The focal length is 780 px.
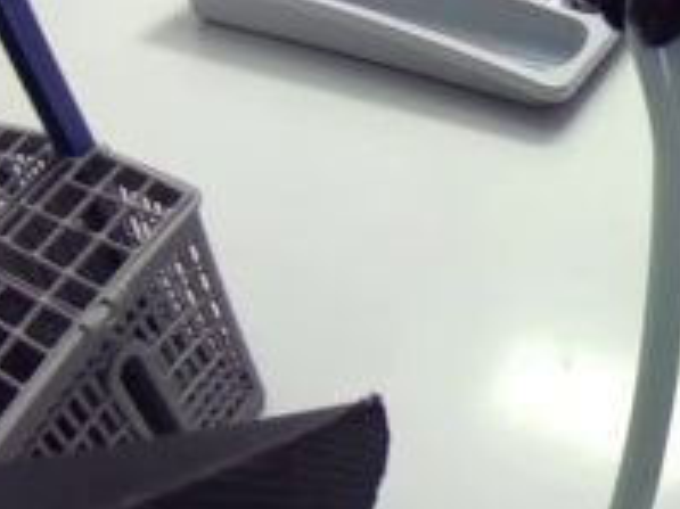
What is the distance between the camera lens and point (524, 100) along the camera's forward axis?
471 mm

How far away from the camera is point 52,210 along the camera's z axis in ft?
0.919

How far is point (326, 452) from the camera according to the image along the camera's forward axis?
8.8 centimetres

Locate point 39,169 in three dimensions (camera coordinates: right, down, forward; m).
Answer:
(-0.122, -0.032, 0.293)

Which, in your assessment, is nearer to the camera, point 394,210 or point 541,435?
point 541,435

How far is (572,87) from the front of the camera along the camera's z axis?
442 mm

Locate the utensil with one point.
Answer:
(661, 251)

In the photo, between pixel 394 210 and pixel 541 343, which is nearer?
pixel 541 343

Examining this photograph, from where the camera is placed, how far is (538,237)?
396 mm

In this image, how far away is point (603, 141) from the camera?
1.454 feet

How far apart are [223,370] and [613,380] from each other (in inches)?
6.65

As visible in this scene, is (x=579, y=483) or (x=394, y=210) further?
(x=394, y=210)

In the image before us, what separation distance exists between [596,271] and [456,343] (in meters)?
0.083

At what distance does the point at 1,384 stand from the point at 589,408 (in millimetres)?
235

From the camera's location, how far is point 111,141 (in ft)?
1.715

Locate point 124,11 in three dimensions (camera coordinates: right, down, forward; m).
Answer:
(-0.207, -0.213, 0.670)

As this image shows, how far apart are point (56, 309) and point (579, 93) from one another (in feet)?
1.206

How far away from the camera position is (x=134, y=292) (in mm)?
245
